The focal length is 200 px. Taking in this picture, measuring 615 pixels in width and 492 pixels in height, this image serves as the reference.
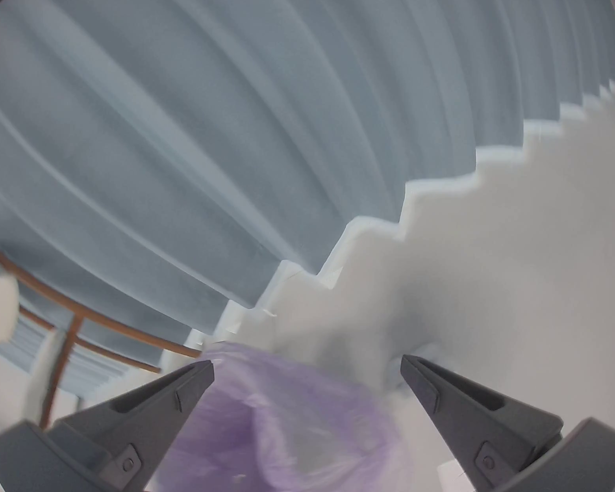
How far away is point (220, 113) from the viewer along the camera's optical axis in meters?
0.26

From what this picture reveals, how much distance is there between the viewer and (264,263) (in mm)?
516

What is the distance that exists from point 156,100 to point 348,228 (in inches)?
17.89

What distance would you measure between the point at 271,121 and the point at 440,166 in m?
0.36

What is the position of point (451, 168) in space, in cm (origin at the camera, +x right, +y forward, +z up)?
(31.8, 38.3, 17.8)

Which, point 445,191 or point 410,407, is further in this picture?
point 445,191

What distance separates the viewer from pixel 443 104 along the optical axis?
0.29 meters

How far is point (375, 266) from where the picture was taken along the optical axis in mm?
423

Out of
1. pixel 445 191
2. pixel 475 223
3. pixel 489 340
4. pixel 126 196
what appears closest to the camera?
pixel 489 340

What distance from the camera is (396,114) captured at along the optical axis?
345 millimetres

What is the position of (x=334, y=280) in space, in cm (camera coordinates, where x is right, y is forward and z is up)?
(6.4, 46.3, -8.0)

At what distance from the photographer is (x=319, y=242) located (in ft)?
1.45

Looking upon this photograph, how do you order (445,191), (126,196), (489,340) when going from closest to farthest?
(489,340) < (126,196) < (445,191)

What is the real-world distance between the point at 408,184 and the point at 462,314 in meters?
0.33

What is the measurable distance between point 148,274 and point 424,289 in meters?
0.61

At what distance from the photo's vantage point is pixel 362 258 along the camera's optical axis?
0.46 m

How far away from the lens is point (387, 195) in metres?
0.37

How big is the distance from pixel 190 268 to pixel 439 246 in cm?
51.0

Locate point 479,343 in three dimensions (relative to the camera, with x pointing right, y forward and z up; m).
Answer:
(0.264, 0.229, -0.143)

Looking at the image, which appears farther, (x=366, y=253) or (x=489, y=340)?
(x=366, y=253)

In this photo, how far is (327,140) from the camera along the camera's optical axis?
0.34 meters

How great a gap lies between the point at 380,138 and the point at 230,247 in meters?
0.38

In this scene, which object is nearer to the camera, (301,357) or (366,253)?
(301,357)
